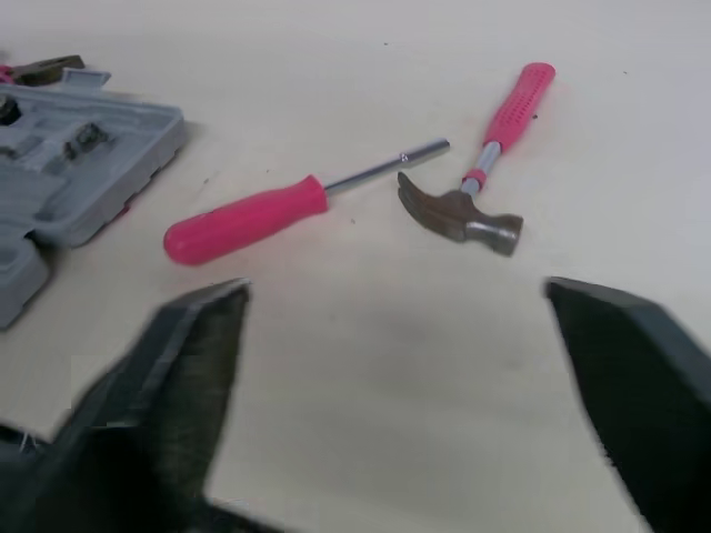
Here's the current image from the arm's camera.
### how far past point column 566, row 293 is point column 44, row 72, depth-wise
Looks like 27.7 cm.

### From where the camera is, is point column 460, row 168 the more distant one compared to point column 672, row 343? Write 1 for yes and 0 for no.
1

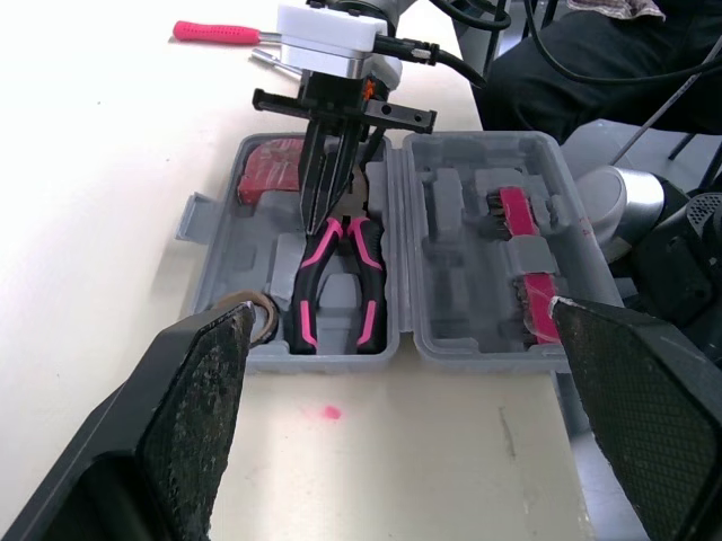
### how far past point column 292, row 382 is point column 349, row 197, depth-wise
Looks like 6.6 cm.

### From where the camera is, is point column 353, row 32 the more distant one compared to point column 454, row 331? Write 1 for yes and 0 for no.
0

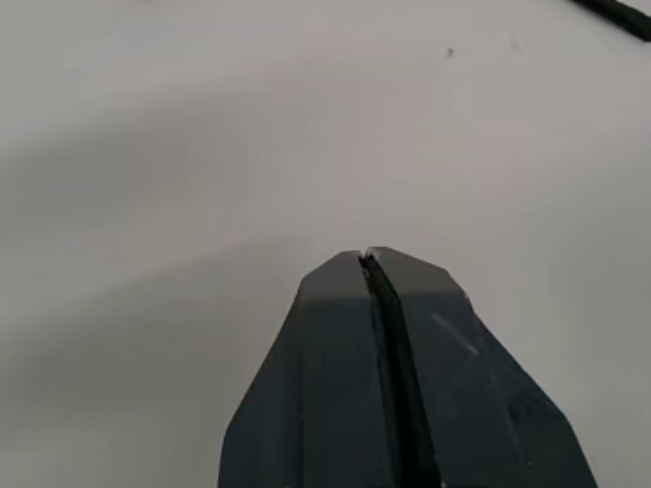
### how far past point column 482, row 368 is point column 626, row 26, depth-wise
Looks like 12.0 cm.

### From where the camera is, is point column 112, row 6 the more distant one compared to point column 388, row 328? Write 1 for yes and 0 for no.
1

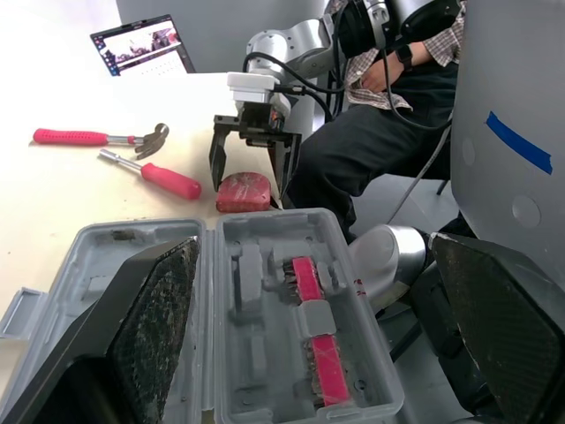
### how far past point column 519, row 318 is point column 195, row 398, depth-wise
Looks like 14.3 cm.

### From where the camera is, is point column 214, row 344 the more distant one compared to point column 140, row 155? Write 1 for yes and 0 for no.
0

